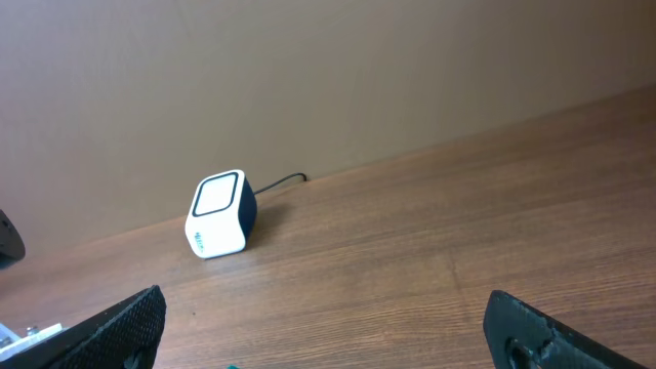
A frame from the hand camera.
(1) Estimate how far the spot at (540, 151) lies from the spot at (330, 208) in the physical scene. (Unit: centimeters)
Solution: approx. 32.2 cm
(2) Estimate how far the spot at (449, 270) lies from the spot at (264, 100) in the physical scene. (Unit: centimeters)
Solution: approx. 41.3 cm
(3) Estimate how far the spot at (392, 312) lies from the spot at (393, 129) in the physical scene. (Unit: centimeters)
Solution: approx. 36.6 cm
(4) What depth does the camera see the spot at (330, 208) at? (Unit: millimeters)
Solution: approx. 529 mm
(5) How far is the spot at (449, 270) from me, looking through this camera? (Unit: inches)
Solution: approx. 13.3 in
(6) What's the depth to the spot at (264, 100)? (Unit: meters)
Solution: approx. 0.586 m
